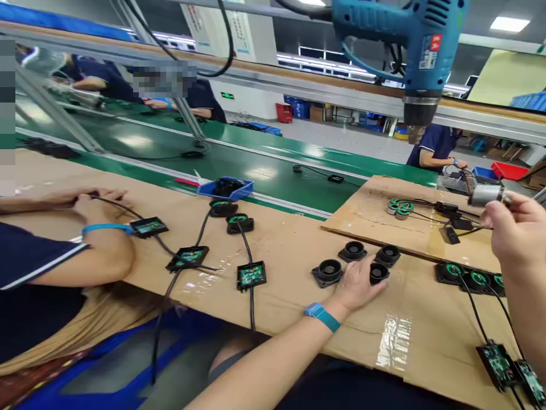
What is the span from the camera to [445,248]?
381mm

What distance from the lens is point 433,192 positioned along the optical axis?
0.638 meters

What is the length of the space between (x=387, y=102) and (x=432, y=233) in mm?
515

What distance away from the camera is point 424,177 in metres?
0.899

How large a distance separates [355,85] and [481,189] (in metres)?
0.367

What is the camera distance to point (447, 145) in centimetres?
81.4

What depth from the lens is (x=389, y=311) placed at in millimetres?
338

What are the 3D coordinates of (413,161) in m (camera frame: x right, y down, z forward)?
(0.870, -0.413, 0.969)

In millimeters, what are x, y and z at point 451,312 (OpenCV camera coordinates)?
(363, 336, 275)

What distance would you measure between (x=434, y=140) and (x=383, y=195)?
27.67 inches

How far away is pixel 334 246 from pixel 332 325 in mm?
250

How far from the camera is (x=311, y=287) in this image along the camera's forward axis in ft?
1.467

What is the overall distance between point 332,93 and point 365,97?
7.2cm

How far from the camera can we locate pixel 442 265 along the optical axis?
35.0 centimetres

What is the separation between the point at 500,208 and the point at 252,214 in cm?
70.7

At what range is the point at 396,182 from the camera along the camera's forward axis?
75.8cm

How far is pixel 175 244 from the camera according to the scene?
0.666 m

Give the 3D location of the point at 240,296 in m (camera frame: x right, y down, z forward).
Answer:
(-0.062, 0.267, 0.488)
